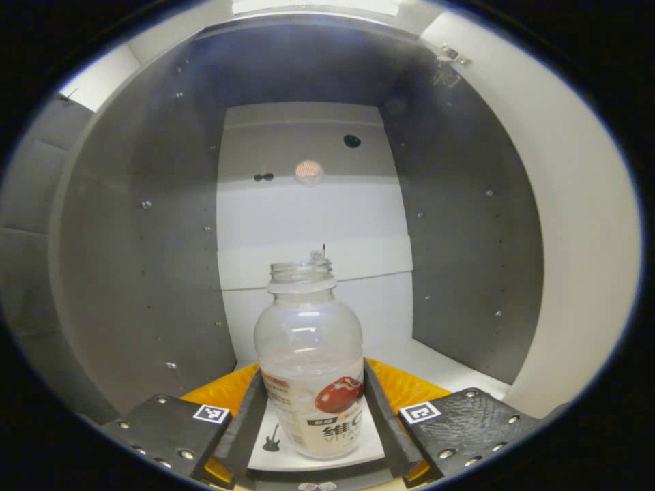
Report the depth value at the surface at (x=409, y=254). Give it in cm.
41.0 centimeters
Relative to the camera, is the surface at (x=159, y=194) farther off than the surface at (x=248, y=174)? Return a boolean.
False
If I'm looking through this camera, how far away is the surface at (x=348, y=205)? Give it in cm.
40.8 centimeters
